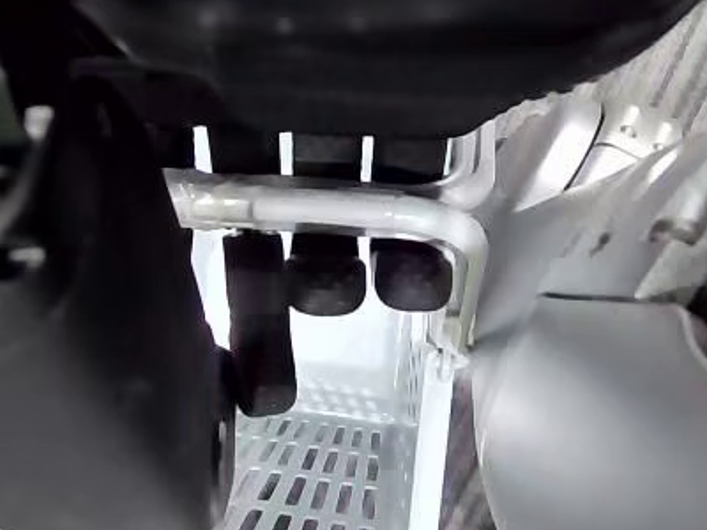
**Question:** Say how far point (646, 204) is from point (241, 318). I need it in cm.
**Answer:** 8.7

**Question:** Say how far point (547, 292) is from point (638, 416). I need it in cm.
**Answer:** 3.8

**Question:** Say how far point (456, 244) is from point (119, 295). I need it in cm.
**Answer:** 6.0

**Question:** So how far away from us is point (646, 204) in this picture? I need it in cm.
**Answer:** 10.0

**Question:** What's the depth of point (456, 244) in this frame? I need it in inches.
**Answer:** 3.8

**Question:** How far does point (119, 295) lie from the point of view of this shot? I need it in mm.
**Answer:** 57

